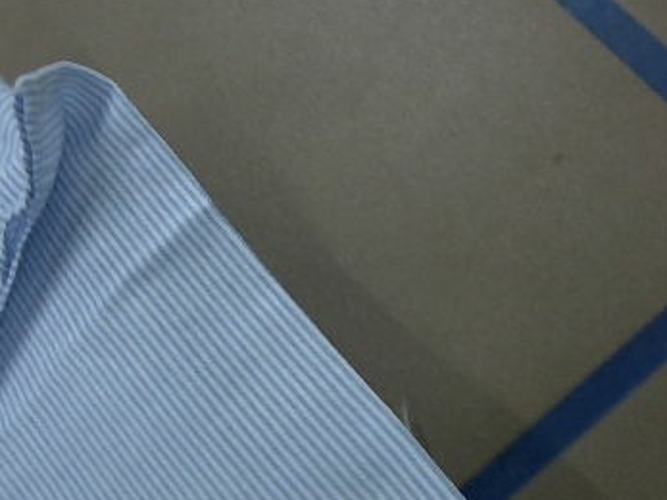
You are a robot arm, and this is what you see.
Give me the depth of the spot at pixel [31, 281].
0.256 m
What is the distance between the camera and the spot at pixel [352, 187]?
0.246 m
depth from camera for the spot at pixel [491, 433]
0.218 m
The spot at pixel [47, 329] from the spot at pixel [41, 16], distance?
0.102 m
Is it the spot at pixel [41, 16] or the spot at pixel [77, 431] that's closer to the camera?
the spot at pixel [77, 431]
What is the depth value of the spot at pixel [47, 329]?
0.255 m
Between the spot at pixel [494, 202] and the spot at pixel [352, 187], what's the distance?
0.039 m
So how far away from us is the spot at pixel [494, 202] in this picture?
0.232 m
